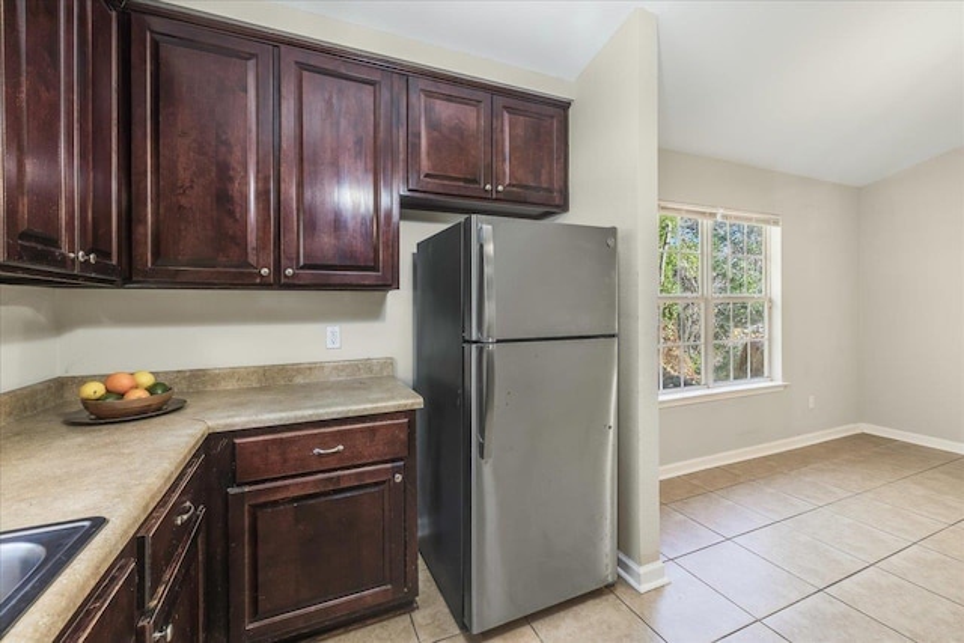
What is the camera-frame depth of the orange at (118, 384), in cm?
143.4
